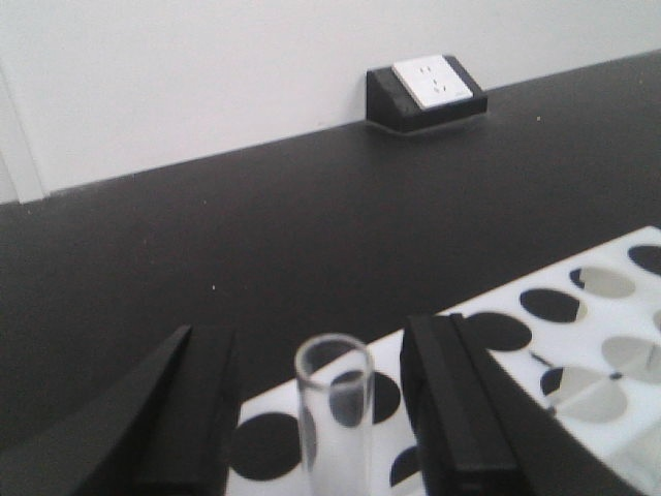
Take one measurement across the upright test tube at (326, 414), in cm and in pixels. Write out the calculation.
Actual size: about 1.5 cm
Endpoints: (298, 414), (373, 414)
Size in the image = 373 - 298 = 75 px
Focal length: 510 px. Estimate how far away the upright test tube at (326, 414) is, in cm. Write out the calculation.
Depth = focal length * actual size / size in the image = 510 * 1.5 / 75 = 10.2 cm
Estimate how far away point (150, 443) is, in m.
0.079
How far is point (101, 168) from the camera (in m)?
0.572
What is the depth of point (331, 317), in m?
0.344
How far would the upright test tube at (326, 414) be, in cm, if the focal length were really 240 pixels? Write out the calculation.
Depth = focal length * actual size / size in the image = 240 * 1.5 / 75 = 4.8 cm
